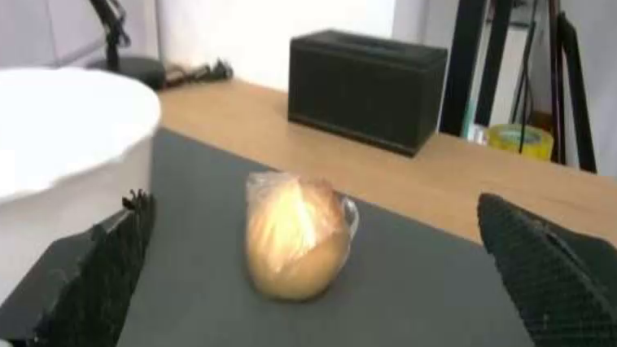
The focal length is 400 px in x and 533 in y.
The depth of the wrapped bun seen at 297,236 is 0.280 m.
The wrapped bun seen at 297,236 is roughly 0.083 m across.
